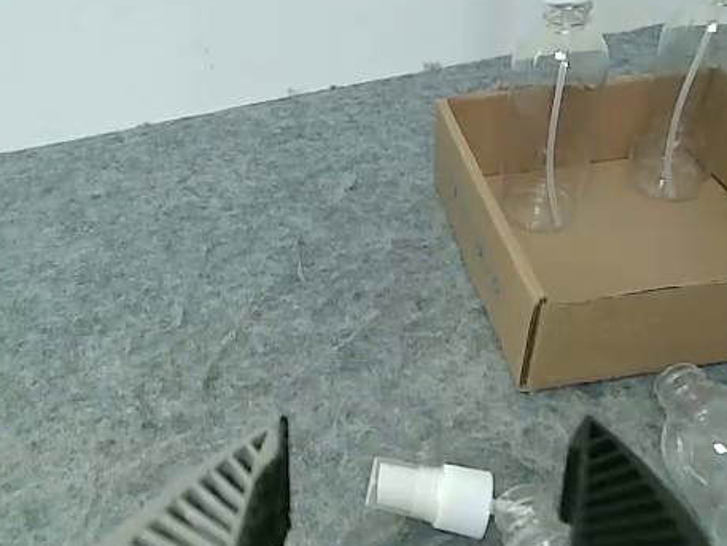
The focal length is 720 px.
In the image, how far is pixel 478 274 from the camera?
33.6 cm

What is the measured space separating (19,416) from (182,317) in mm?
81

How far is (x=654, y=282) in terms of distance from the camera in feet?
1.130

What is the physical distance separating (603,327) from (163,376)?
0.186 metres

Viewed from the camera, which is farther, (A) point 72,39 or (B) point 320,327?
(A) point 72,39

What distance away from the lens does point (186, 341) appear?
1.082ft

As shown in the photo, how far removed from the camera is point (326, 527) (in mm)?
255

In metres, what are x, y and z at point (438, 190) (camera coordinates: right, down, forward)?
(0.042, -0.046, 0.402)

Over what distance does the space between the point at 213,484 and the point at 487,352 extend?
0.226 metres

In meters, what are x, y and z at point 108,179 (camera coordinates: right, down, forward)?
(-0.153, -0.056, 0.436)

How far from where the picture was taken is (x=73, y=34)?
0.437 m

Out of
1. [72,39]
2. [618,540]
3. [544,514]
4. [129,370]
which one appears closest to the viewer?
[618,540]

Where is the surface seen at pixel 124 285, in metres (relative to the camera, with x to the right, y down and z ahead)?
(-0.120, 0.007, 0.362)

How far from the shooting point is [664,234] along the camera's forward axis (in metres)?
0.370

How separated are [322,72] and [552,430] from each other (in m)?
0.312

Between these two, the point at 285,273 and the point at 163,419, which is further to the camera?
the point at 285,273

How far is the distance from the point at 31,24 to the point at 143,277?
177 millimetres

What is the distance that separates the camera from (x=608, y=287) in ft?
1.126

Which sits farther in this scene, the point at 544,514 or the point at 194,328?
the point at 194,328

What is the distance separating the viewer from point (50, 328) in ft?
1.120

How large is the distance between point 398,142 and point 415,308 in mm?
148

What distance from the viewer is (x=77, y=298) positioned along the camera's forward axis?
0.357 m

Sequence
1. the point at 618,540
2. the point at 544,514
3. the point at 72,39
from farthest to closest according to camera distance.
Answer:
the point at 72,39, the point at 544,514, the point at 618,540
